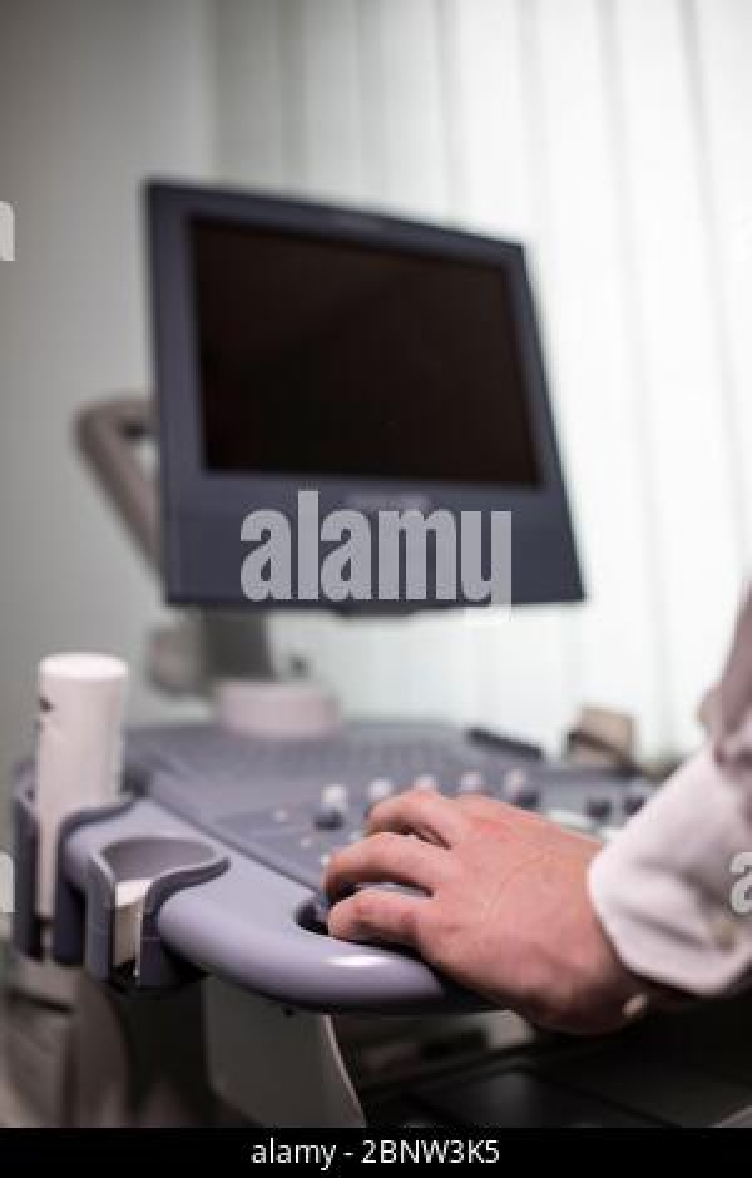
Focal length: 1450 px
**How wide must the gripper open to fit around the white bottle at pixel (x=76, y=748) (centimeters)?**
~5.7 cm

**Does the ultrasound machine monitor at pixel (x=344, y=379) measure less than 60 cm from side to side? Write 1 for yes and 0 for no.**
1

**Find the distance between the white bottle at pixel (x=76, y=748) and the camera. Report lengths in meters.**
~0.980 m

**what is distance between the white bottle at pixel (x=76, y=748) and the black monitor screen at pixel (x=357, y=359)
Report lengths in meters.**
~0.436 m

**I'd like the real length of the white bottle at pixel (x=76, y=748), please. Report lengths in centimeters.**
~17.9 cm

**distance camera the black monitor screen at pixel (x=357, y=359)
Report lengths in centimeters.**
~123.3 cm

